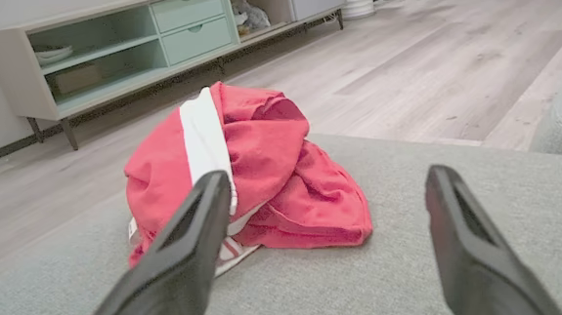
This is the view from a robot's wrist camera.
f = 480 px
| the point at (204,258) compared to the point at (293,302), nearer | the point at (204,258) |
| viewer distance to the point at (193,258) | 3 in |
| depth to the point at (419,152) | 19 in |
| the point at (472,72) distance to camera | 71 in |
| the point at (27,163) observed depth | 78 in |
| camera range to the point at (516,59) | 72 in |
